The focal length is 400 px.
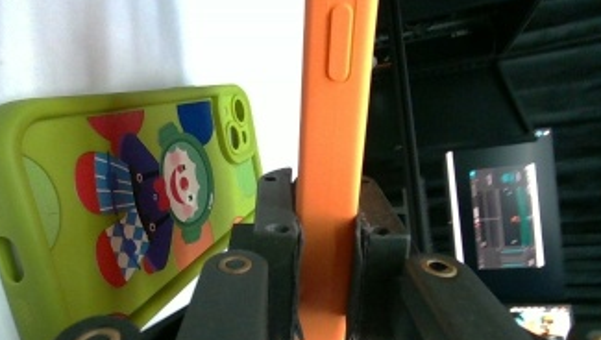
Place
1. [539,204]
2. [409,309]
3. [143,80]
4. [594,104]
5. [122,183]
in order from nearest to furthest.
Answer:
[409,309] → [122,183] → [143,80] → [539,204] → [594,104]

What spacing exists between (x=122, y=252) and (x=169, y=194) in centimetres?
3.2

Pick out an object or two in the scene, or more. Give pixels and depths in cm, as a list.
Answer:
- green case (113, 200): 12.0 cm

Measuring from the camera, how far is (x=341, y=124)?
0.254ft

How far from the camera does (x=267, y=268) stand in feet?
0.229

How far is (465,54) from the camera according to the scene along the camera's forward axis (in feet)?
4.841

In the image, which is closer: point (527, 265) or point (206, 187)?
point (206, 187)

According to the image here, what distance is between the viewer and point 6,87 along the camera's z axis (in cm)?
10.0

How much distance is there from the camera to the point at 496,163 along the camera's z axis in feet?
4.596

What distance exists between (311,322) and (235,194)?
4.90 inches

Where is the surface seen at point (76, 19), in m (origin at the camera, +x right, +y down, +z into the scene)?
(-0.074, -0.050, 0.127)

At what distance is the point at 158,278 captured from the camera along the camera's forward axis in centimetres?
13.6

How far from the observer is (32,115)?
0.309 feet

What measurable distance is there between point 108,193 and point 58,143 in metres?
0.022

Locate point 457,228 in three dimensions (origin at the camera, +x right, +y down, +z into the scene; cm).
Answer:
(55.1, 20.6, 145.3)

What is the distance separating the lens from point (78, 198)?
107mm

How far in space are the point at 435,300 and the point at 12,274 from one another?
96mm
